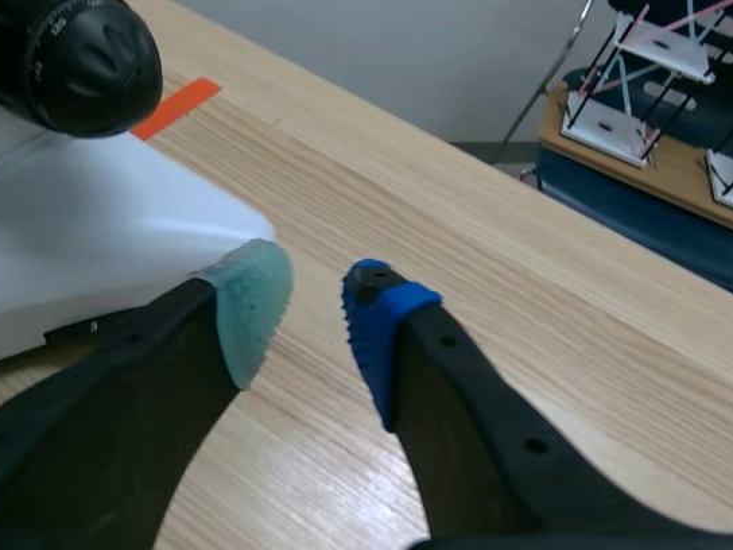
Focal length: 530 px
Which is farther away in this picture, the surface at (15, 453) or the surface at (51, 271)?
The surface at (51, 271).
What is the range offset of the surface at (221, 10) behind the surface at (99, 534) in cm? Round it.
Approximately 99cm.
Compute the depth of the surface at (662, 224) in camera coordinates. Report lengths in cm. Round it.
Approximately 89cm.
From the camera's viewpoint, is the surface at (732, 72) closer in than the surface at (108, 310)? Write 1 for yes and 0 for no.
0
